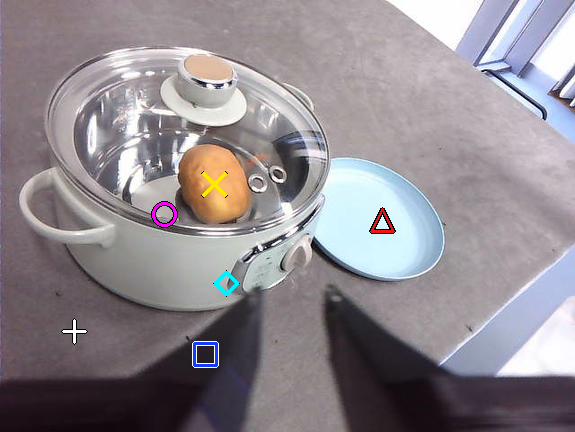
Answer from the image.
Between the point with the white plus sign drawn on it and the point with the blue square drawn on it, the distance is 32.5 cm.
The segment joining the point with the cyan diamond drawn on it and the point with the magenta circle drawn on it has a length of 12.1 cm.
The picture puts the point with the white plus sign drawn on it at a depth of 35.5 cm.
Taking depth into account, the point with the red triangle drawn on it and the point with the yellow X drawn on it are 26.1 cm apart.
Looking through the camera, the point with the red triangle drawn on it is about 54.4 cm away.
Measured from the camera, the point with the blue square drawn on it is 8.7 cm away.
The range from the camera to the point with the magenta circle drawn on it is 41.6 cm.
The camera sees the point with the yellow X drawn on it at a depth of 36.9 cm.
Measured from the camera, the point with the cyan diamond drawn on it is 34.1 cm away.
